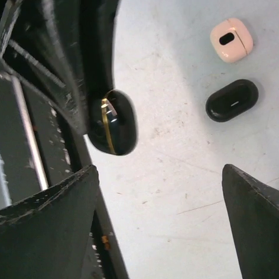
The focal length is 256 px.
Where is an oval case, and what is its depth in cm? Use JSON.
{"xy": [232, 100], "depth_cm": 30.8}
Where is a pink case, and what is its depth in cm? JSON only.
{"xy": [231, 40], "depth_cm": 31.5}
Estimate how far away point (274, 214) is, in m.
0.079
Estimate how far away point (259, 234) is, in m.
0.092
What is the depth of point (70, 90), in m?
0.175
